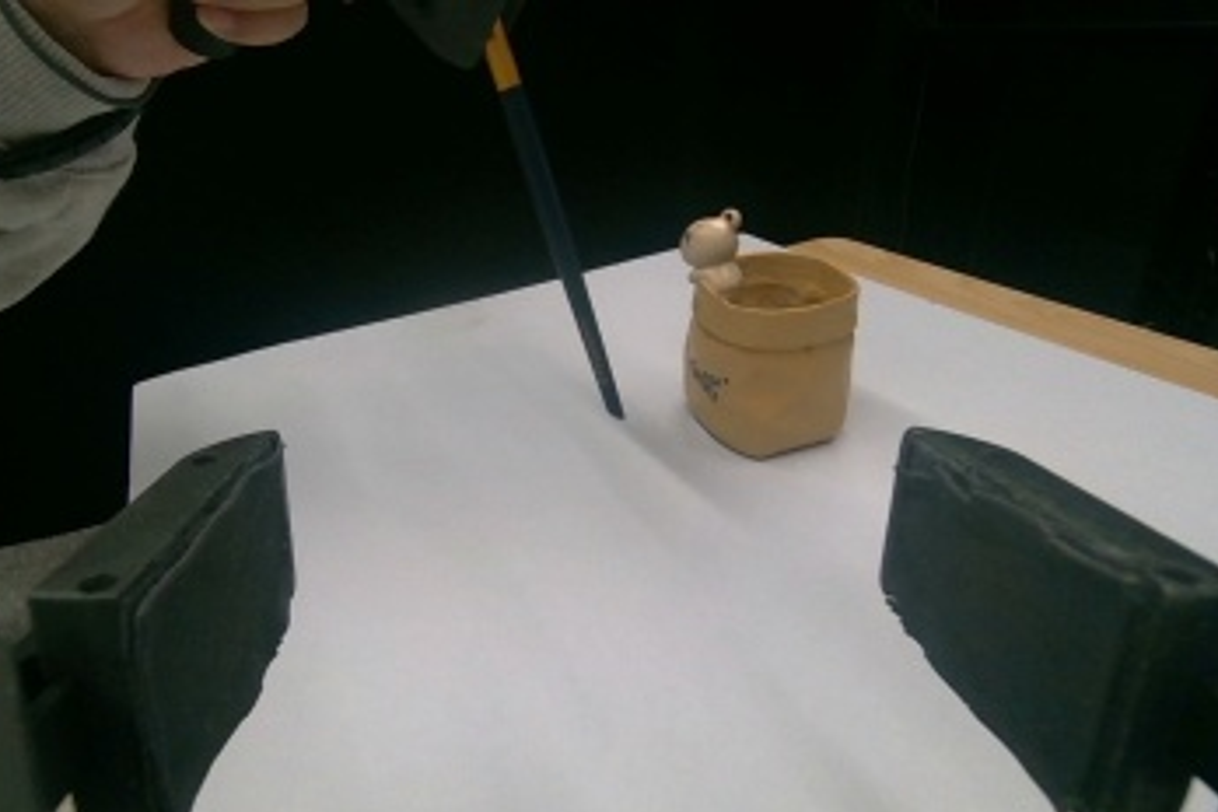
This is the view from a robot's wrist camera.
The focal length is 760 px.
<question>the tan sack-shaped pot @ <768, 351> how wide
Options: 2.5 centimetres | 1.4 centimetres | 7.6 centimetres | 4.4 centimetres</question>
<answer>7.6 centimetres</answer>
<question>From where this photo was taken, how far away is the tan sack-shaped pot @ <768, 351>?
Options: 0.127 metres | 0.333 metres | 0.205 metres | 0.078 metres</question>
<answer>0.333 metres</answer>
